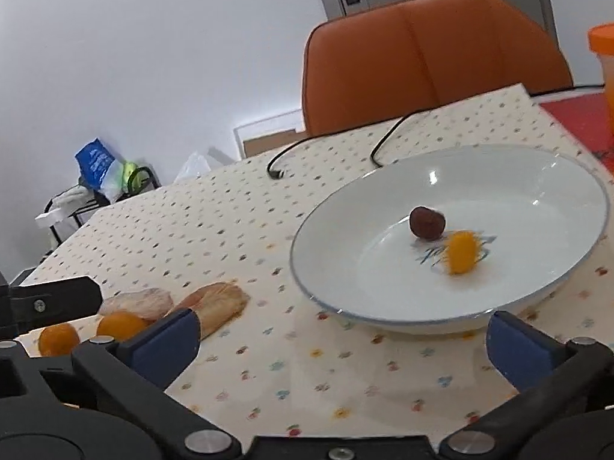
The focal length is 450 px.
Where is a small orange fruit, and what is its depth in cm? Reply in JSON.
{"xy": [463, 246], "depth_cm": 26.9}
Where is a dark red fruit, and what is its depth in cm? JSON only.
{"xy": [426, 222], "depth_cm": 31.1}
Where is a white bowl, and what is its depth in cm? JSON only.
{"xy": [537, 208], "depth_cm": 29.8}
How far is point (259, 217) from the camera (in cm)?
45.4
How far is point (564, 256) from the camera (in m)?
0.24
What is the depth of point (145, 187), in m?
1.94
